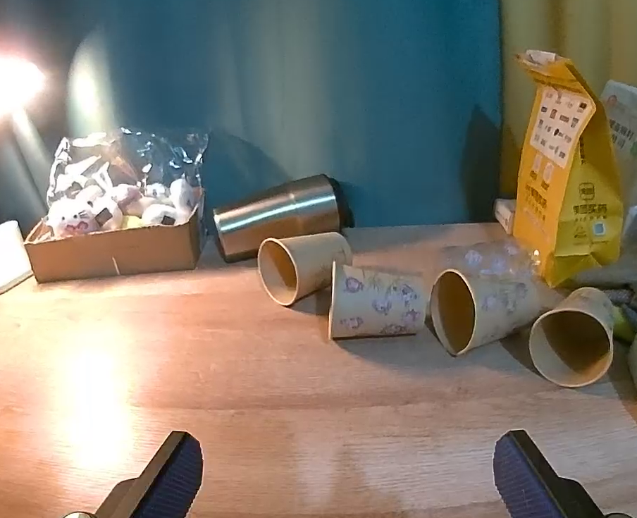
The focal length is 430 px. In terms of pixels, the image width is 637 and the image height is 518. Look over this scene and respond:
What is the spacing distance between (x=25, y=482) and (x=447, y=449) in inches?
13.16

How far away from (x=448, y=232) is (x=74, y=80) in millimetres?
587

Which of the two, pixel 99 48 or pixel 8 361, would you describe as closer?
pixel 8 361

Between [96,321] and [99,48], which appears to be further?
[99,48]

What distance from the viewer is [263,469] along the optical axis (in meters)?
0.277

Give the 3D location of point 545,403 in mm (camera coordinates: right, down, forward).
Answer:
(183, 113, 305)

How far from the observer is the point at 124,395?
348 mm

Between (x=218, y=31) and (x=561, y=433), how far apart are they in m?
0.597

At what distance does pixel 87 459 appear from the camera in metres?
0.282

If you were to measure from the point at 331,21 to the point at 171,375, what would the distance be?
0.469 m

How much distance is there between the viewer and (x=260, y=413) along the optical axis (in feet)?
1.071

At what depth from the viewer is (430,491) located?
0.249m

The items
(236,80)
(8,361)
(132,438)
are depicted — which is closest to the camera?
(132,438)

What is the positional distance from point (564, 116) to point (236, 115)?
424 millimetres

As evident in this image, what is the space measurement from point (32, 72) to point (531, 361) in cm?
71.6

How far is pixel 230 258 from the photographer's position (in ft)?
1.794

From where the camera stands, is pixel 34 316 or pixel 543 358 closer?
pixel 543 358

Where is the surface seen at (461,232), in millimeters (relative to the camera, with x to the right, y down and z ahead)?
(206, -42, 608)

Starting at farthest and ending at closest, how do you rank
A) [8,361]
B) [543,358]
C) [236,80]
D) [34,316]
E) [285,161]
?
[285,161] → [236,80] → [34,316] → [8,361] → [543,358]

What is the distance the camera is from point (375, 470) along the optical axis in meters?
0.270

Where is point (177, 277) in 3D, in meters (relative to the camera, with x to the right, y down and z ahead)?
(-0.180, 0.020, 0.536)

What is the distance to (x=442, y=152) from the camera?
23.64 inches

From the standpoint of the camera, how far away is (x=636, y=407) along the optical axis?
280 millimetres
